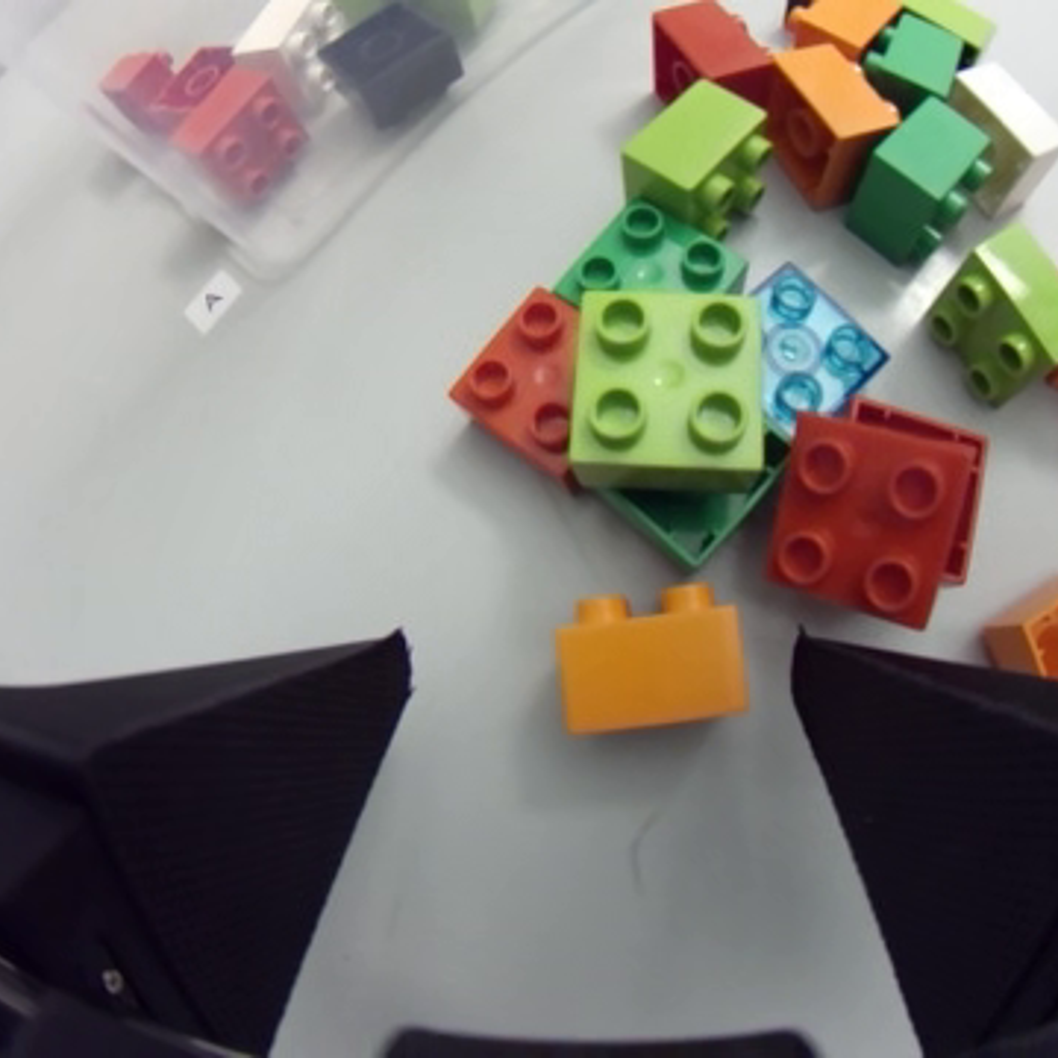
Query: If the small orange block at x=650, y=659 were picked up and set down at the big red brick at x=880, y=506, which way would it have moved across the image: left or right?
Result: right
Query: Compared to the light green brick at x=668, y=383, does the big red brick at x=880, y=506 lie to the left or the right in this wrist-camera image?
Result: right
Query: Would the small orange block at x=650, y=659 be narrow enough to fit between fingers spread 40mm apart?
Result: yes
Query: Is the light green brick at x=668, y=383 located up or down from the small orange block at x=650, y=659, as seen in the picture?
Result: up
